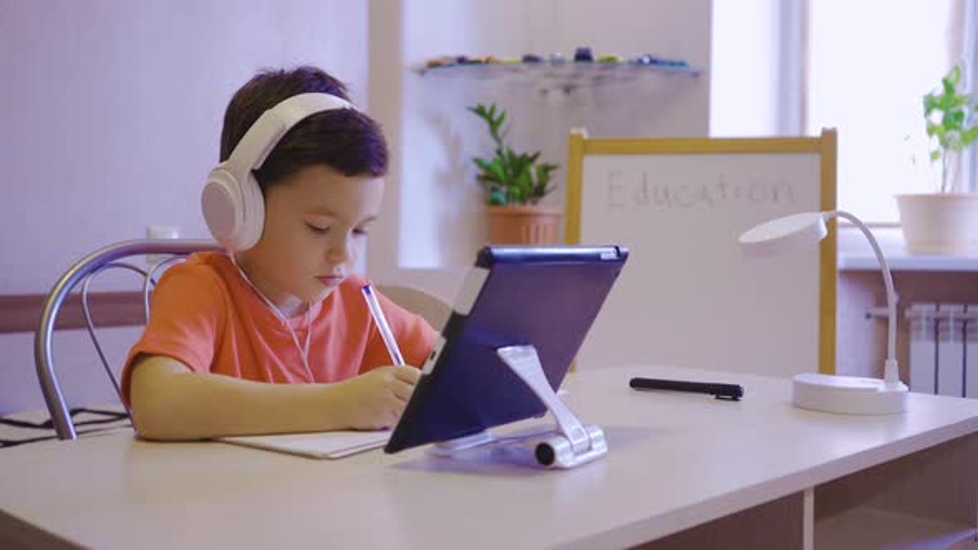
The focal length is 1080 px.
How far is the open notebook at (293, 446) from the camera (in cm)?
96.5
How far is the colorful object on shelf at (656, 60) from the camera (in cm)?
296.7
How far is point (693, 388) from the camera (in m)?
1.329
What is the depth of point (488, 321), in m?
0.905
